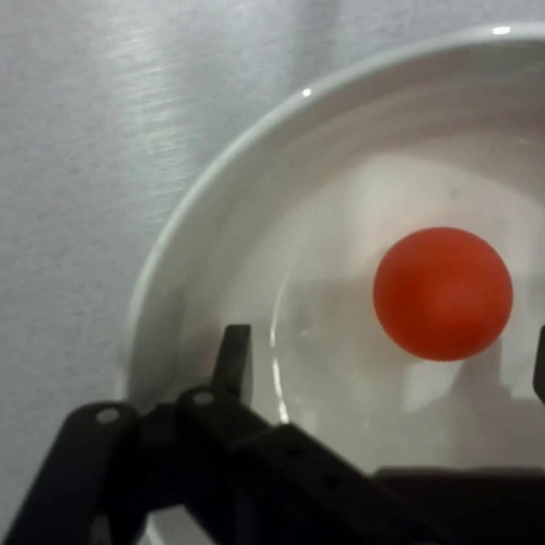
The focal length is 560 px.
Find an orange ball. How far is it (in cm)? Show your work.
Location: (442, 294)
Edges: (372, 294), (514, 294)
Apparent span = 514 - 372 = 142 px
True span ≈ 4.1 cm
Depth = focal length × true span / apparent span = 560 × 4.1 / 142 = 16.2 cm
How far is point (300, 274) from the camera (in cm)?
18.4
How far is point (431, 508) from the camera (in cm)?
8.7
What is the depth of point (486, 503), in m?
0.089
